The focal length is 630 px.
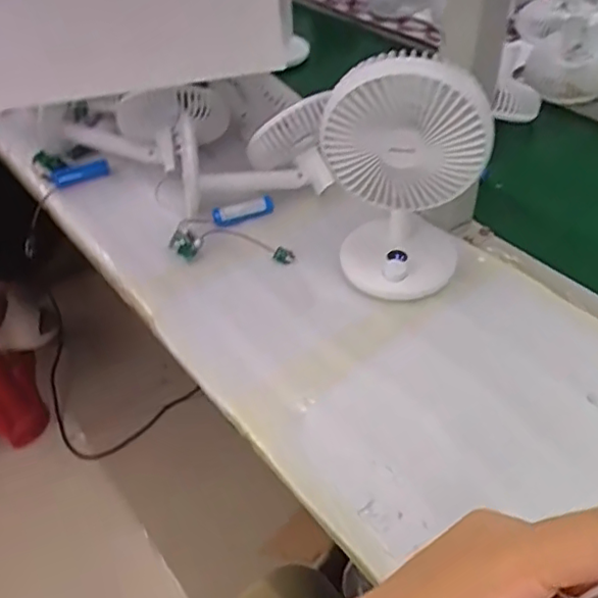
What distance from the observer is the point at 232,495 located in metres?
1.600

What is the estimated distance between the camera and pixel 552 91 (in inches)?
32.79

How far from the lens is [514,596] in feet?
0.664

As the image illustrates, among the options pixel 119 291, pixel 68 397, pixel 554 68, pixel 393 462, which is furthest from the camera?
pixel 68 397

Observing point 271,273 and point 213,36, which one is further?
point 271,273

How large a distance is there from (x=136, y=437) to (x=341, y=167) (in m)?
1.141

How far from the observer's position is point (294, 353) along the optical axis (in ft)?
1.863

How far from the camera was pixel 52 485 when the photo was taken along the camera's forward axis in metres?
1.537

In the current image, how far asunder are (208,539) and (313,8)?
4.150 feet

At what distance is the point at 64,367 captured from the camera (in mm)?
1615

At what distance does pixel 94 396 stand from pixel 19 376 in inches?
7.10

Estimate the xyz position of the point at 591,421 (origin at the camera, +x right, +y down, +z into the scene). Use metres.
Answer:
(0.249, 0.105, 0.538)

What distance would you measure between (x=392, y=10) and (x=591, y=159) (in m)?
0.415

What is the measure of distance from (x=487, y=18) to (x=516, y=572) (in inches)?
17.41

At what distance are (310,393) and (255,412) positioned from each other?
0.049m

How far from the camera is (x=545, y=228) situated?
3.191 feet

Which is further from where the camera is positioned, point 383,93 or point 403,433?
point 403,433

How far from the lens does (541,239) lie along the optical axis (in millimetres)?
988

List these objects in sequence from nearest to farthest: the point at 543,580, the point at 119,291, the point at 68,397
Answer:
the point at 543,580 → the point at 119,291 → the point at 68,397

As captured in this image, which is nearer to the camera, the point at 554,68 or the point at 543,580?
the point at 543,580

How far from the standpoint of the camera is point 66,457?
1.515m

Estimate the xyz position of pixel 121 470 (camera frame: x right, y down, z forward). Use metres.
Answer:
(-0.427, 0.414, 1.518)

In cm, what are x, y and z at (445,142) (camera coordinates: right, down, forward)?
(11.2, -12.0, 48.3)
